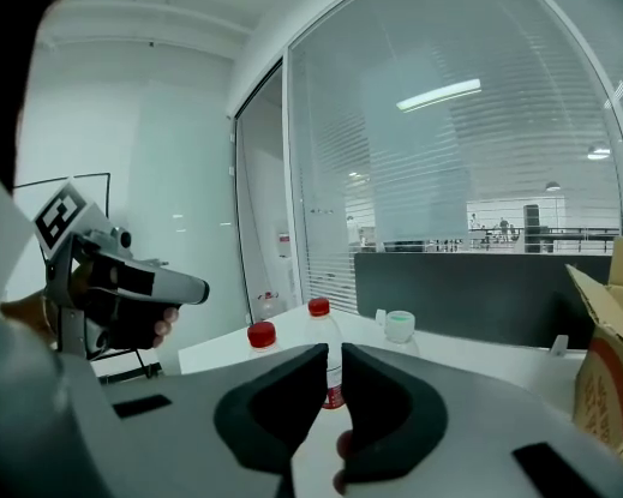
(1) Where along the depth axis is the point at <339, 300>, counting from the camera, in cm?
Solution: Roughly 77.4 cm from the viewpoint.
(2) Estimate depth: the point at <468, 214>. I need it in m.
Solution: Depth: 0.400 m.
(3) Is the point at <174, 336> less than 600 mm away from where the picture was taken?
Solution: no
